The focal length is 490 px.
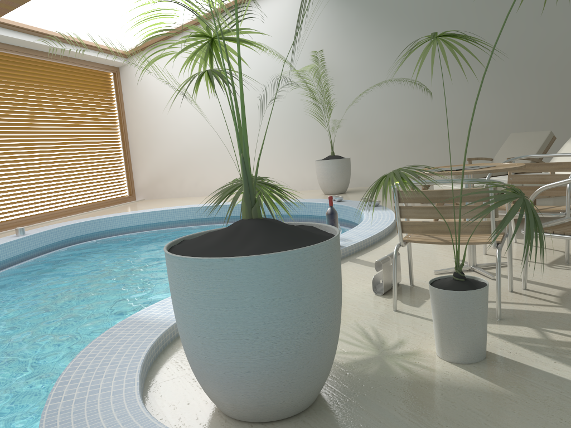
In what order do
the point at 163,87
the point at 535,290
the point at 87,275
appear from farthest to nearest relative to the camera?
the point at 163,87
the point at 87,275
the point at 535,290

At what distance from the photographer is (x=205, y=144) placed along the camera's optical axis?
10.8 metres

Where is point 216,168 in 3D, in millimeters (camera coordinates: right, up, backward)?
(-1507, 1006, -10818)

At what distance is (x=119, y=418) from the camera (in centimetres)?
174

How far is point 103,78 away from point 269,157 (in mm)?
4129

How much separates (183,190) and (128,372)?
9240 mm

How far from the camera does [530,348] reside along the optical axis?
2.19m

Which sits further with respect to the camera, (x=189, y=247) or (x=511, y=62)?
(x=511, y=62)

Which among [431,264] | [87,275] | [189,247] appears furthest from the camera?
[87,275]

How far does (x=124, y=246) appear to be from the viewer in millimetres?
7097

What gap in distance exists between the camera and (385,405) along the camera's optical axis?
1.82 metres

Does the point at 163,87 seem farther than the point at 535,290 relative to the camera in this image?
Yes

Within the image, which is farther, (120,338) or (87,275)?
(87,275)

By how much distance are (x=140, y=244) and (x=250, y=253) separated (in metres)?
5.78

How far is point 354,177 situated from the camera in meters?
10.0

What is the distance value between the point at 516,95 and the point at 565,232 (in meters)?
7.17

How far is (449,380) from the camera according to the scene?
1.97 meters

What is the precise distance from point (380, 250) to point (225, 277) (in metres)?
2.92

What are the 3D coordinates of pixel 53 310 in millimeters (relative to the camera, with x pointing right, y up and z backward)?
(-1999, -830, -4267)

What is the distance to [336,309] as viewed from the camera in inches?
69.6

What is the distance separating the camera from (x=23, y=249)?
648 cm

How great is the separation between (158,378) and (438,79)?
8.55m

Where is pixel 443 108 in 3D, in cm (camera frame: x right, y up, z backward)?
(299, 199, -936)
